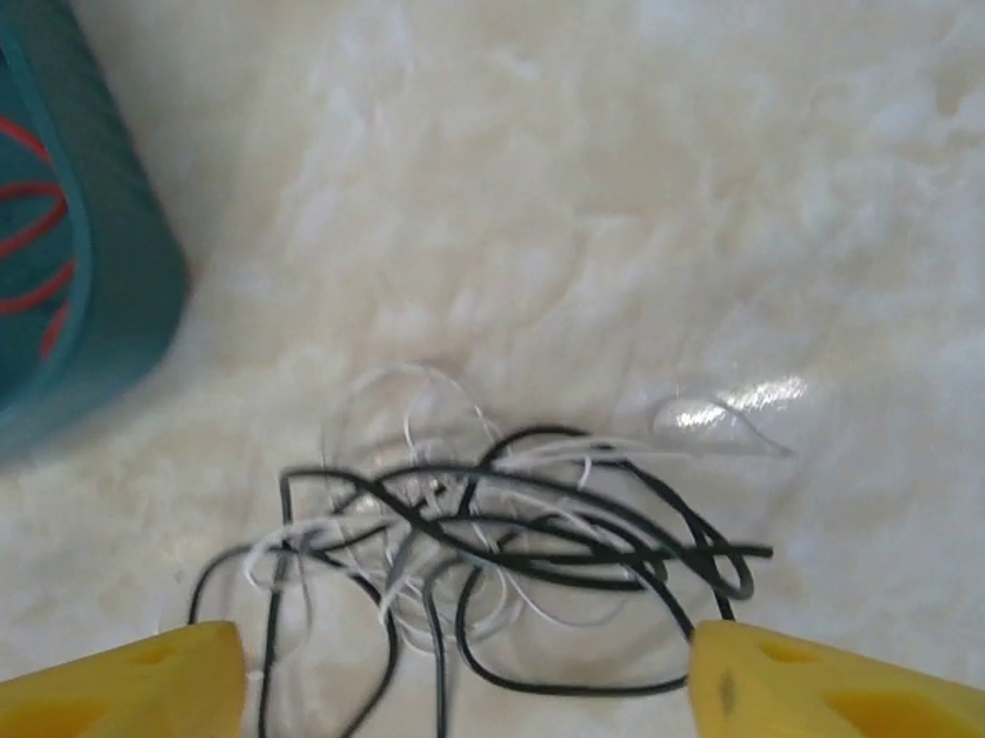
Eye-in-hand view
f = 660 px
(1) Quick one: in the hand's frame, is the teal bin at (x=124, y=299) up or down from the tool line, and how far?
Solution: up by 0.6 inches
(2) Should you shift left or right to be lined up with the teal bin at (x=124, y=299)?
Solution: left
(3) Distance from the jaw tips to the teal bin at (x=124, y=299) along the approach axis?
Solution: 4.9 inches
